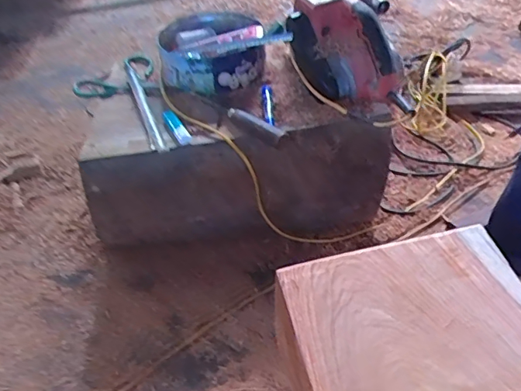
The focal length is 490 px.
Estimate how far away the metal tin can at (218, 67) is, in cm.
103.9
